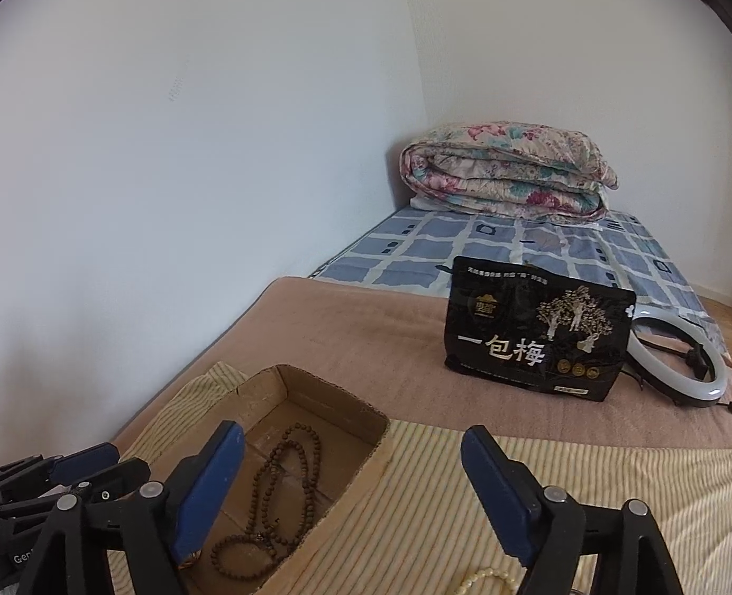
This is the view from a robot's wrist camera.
Input: Say the depth of the black snack bag located at column 536, row 327.
Output: I'd estimate 34.8 cm.
Input: Of the two, the surface at column 363, row 486 and the surface at column 446, row 261, which one is farther back?
Output: The surface at column 446, row 261 is more distant.
Input: Which of these is closer to the viewer: the surface at column 162, row 241 or the surface at column 290, row 502?
Output: The surface at column 290, row 502 is nearer.
Input: Tell me the distance from the viewpoint to the surface at column 584, row 404.
Output: Maybe 33.2 cm.
Input: Please report the distance between the lens and the surface at column 450, row 521.
Output: It's roughly 23.9 cm from the lens.
Input: depth from camera for the surface at column 285, row 458
Output: Estimated at 31.1 cm.
